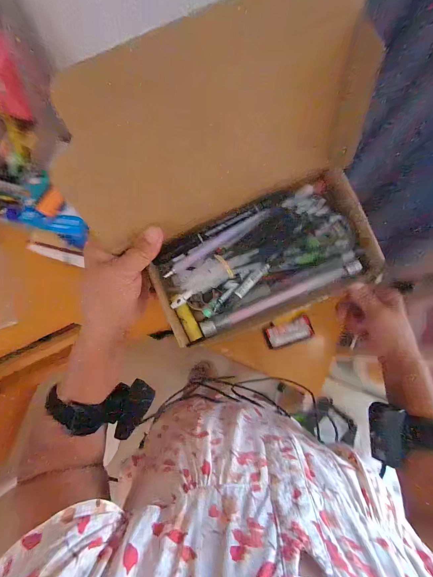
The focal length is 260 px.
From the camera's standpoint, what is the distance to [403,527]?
0.207 metres

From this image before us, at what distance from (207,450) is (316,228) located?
0.237 meters

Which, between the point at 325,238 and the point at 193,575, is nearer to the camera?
the point at 193,575

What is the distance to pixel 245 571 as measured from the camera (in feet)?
0.488

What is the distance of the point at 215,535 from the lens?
0.170 meters

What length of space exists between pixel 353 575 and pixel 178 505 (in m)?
0.128

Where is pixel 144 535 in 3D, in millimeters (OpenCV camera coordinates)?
(-52, 179, 167)

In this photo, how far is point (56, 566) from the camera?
13.8 centimetres

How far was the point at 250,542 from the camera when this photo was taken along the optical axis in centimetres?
16.6

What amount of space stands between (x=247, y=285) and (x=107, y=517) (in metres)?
0.215

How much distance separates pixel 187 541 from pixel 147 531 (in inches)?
1.20

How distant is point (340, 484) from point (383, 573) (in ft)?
0.211

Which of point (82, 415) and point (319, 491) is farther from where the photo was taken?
point (82, 415)

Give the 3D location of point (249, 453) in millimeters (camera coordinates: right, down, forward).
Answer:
(33, 170, 248)

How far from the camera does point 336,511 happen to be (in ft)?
0.658

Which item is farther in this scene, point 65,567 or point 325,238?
point 325,238

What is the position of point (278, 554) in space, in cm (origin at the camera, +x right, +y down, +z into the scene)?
(4.2, 18.1, 16.0)

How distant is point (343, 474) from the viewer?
241 millimetres

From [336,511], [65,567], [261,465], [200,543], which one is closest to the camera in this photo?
[65,567]

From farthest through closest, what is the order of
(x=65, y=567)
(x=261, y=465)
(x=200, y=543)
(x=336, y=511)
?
1. (x=261, y=465)
2. (x=336, y=511)
3. (x=200, y=543)
4. (x=65, y=567)

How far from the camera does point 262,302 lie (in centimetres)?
24.9

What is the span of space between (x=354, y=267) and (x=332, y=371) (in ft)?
2.662

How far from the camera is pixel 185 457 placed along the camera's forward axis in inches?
9.38
